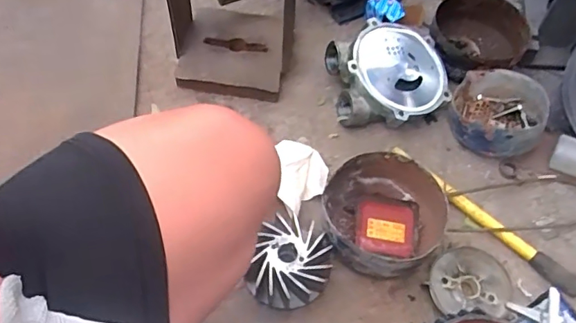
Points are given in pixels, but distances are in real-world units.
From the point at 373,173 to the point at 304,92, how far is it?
0.240 m

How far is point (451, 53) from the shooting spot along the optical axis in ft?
3.349

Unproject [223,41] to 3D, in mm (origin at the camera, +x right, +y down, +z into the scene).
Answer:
(-129, -239, 1037)

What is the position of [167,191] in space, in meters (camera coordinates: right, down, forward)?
(-0.095, 0.024, 0.410)

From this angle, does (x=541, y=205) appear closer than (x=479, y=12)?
Yes

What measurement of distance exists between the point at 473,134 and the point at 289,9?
1.369 ft

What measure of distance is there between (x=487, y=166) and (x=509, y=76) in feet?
0.621

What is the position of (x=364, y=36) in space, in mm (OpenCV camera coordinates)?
(143, -234, 965)

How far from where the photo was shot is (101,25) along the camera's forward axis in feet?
3.488

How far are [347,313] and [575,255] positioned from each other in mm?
414

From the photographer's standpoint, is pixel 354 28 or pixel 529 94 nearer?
pixel 529 94

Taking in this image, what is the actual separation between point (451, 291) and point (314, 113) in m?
0.416

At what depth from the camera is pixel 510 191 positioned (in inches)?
36.83

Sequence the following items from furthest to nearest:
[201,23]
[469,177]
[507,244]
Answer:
[201,23]
[469,177]
[507,244]

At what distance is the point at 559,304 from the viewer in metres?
0.588

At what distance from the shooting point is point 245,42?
3.431 ft

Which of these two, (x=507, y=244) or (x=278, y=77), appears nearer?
(x=507, y=244)

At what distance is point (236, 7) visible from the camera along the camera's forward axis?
1144 millimetres

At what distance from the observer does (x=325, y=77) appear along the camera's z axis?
1.044 m

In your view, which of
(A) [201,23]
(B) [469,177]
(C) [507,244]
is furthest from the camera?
(A) [201,23]

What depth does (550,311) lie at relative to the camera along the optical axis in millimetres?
582

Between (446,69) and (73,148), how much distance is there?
77.8 centimetres

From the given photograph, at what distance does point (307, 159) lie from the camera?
36.26 inches
